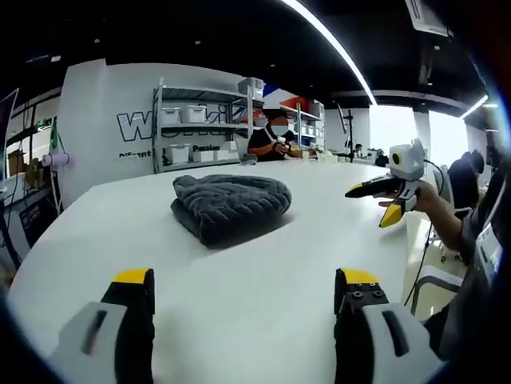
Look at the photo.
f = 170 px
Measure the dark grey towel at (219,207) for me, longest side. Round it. 8 in.
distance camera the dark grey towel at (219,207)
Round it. 9 in.
